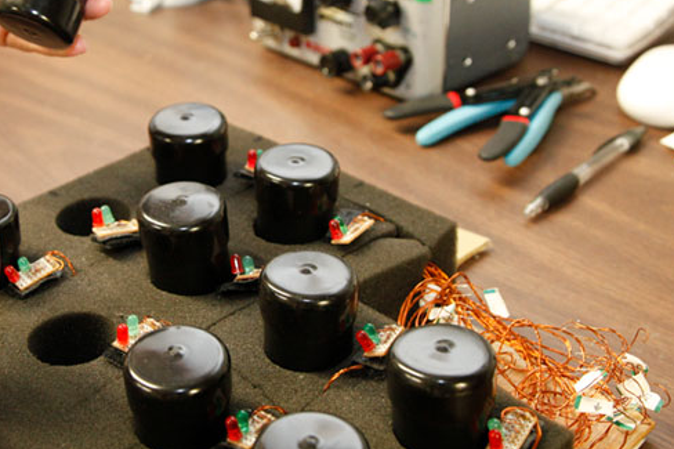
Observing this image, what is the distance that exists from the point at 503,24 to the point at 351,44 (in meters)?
0.16

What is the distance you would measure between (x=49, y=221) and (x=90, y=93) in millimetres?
347

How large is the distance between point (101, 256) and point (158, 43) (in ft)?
1.73

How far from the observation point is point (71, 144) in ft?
3.29

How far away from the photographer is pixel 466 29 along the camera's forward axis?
105cm

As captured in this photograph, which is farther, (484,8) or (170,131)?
(484,8)

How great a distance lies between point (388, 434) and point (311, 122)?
51 cm

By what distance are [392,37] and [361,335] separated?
47 centimetres

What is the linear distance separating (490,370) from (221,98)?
59 cm

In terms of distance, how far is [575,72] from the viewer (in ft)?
3.82

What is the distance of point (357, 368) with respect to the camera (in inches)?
25.7

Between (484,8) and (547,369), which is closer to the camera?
(547,369)

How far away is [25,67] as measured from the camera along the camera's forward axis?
1.17 meters

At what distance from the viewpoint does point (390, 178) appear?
0.96 meters

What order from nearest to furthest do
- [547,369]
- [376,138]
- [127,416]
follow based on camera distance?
[127,416], [547,369], [376,138]

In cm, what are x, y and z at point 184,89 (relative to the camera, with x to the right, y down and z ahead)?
(-17, -15, 112)

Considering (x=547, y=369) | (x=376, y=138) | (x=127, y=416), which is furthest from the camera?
(x=376, y=138)

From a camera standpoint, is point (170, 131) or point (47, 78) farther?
point (47, 78)

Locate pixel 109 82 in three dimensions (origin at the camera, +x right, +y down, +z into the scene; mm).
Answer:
(-256, -161, 1131)

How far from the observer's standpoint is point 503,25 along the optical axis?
3.61ft

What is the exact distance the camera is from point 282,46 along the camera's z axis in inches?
46.5

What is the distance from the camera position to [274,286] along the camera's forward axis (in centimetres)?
63

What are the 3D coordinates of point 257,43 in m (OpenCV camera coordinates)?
(-0.10, -0.22, 1.22)
